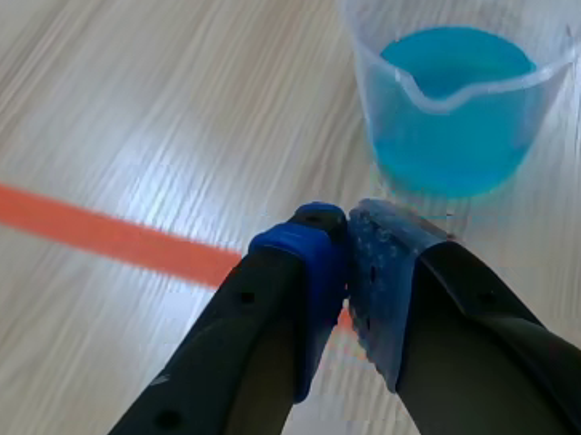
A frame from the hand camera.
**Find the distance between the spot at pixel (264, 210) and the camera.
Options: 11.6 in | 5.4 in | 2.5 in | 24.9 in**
11.6 in

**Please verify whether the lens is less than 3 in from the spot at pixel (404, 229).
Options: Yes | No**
No

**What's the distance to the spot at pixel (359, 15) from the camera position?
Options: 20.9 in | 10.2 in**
10.2 in

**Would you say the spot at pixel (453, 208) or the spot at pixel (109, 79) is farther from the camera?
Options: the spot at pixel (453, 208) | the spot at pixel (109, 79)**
the spot at pixel (109, 79)

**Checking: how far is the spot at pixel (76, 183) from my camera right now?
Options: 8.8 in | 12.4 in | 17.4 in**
12.4 in

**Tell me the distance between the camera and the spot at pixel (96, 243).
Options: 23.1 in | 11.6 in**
11.6 in

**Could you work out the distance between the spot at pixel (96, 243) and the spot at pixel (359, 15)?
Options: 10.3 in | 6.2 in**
6.2 in

